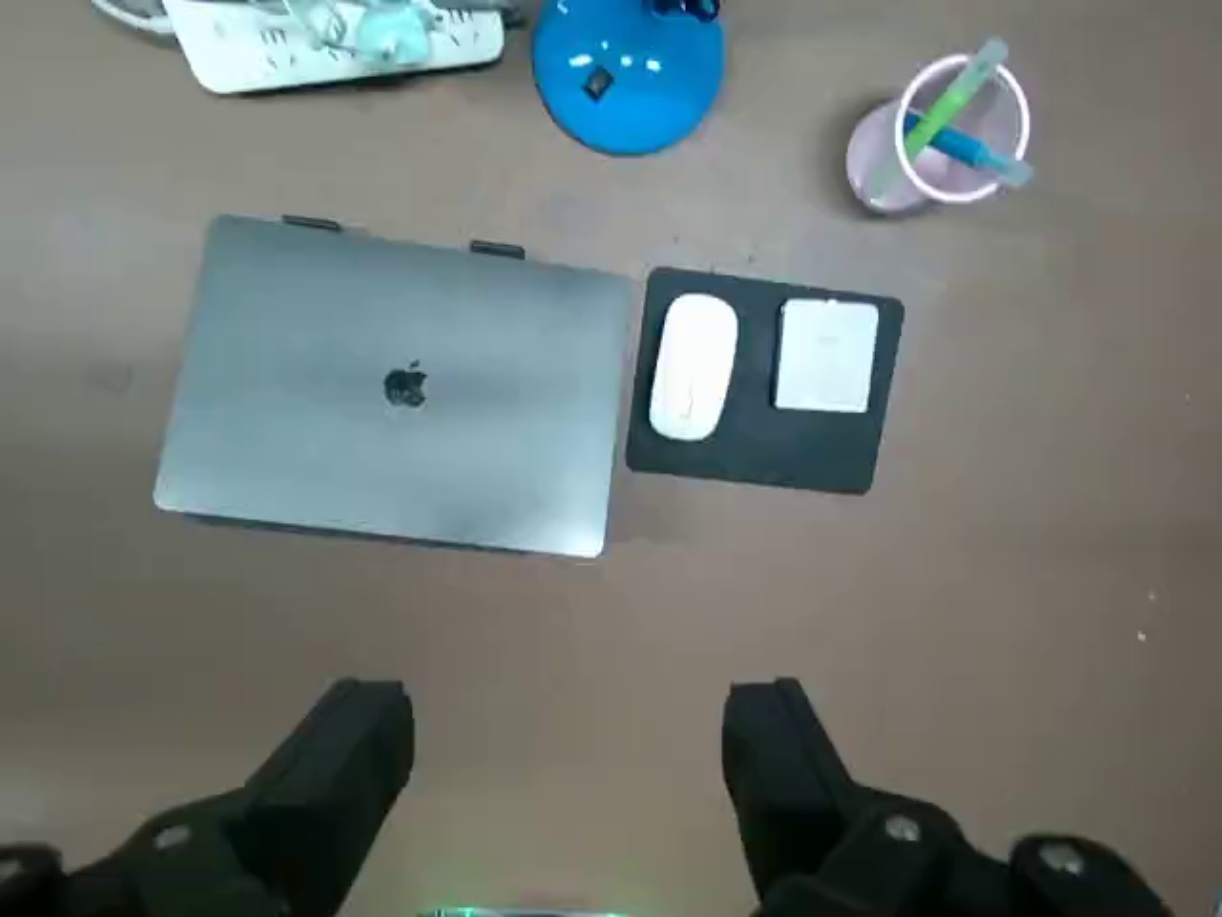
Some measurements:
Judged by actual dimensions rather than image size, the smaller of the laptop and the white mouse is the white mouse.
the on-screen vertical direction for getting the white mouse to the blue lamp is up
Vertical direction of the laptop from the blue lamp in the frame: down
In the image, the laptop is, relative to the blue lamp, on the left.
